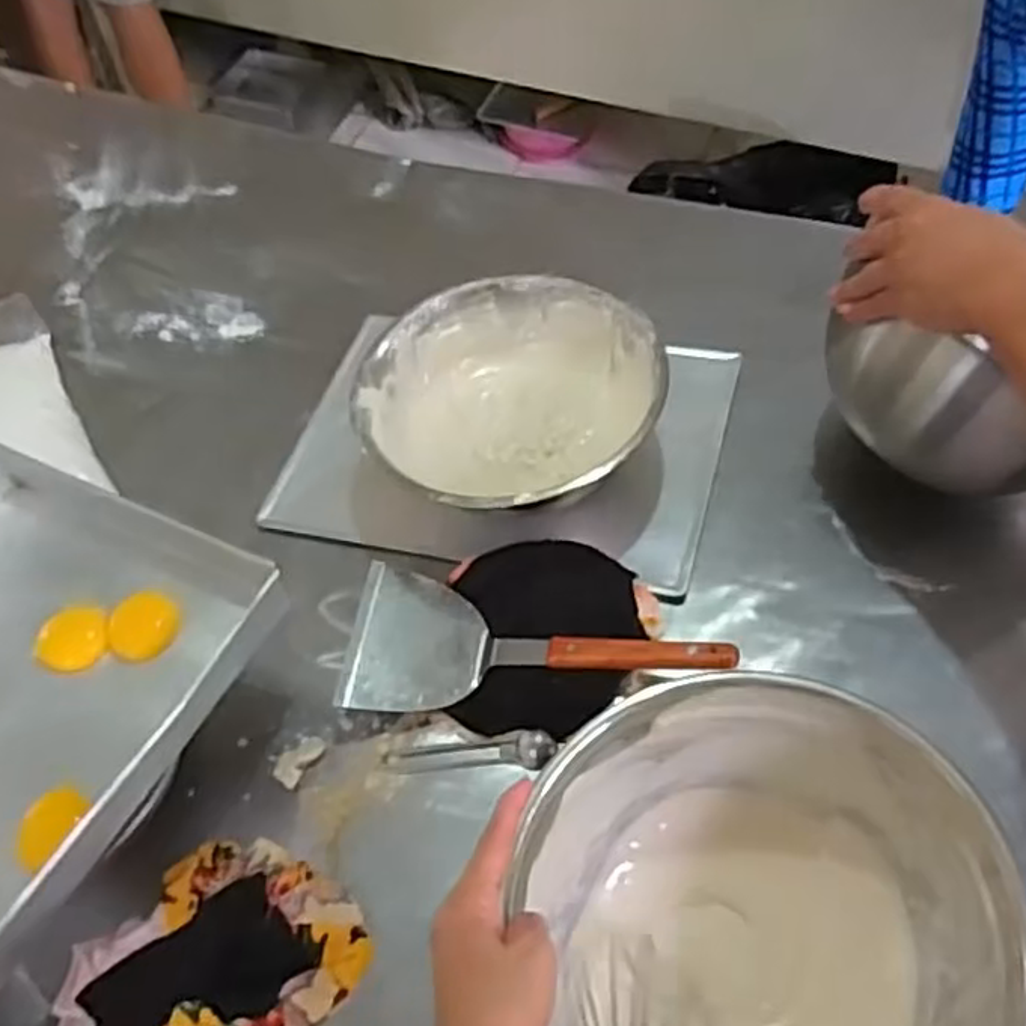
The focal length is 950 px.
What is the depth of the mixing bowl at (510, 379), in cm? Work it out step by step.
Opposite edges: (352, 395), (666, 395)
Real size: about 24.6 cm
Size in pixels = 666 - 352 = 314 px
Depth = focal length * real size / size in pixels = 950 * 24.6 / 314 = 74.4 cm
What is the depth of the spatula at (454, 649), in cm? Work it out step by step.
Opposite edges: (365, 580), (738, 666)
Real size: about 26.8 cm
Size in pixels = sqrt((738 - 365)^2 + (666 - 580)^2) = 383 px
Depth = focal length * real size / size in pixels = 950 * 26.8 / 383 = 66.5 cm
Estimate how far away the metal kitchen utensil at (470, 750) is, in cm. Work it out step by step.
Opposite edges: (386, 752), (555, 751)
Real size: about 11.5 cm
Size in pixels = sqrt((555 - 386)^2 + (752 - 751)^2) = 169 px
Depth = focal length * real size / size in pixels = 950 * 11.5 / 169 = 64.6 cm
